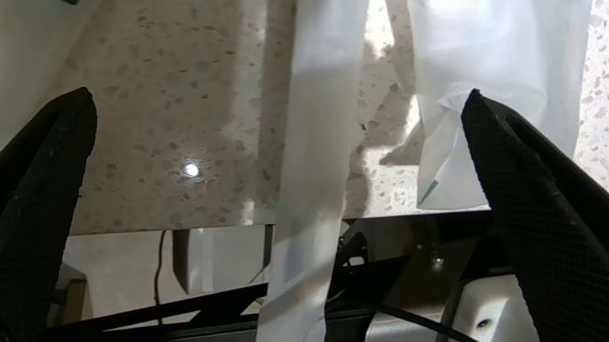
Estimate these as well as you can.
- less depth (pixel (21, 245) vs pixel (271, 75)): pixel (21, 245)
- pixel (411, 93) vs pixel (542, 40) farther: pixel (411, 93)
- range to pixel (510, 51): 13.8 cm
